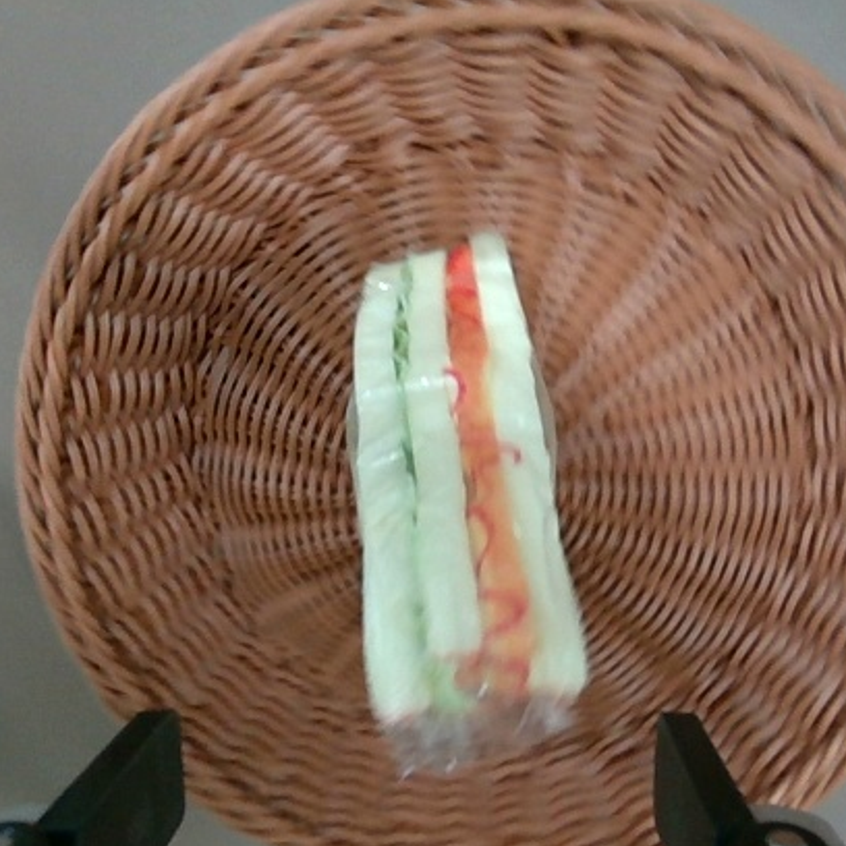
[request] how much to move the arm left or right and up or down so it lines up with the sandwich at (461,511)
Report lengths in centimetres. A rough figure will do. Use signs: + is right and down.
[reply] [+1, -4]
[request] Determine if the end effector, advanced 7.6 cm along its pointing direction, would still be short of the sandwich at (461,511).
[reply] No.
